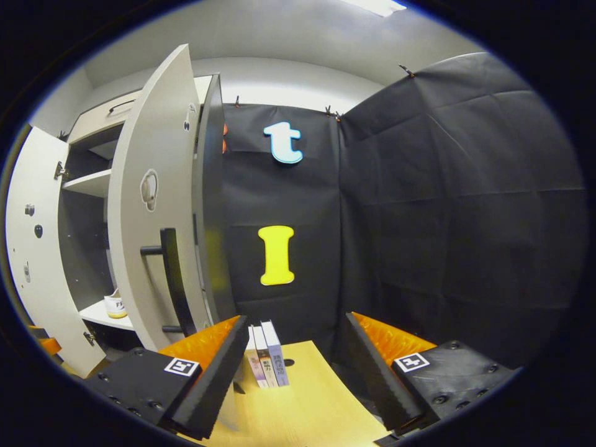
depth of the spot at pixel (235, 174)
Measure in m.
Approx. 0.812 m.

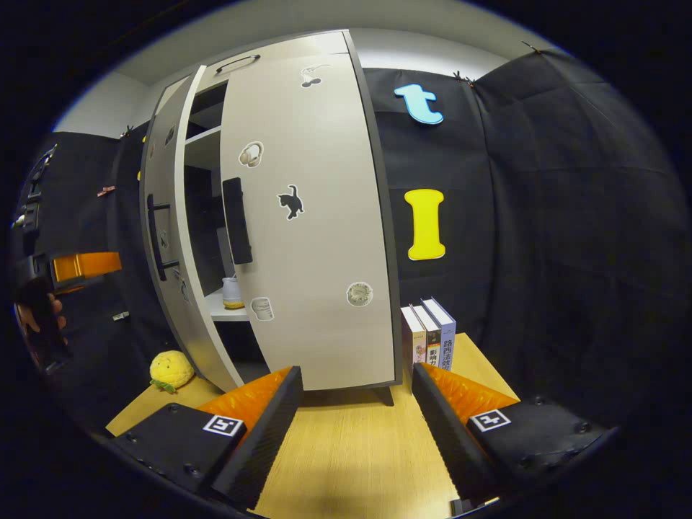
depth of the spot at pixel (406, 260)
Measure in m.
Approx. 0.819 m.

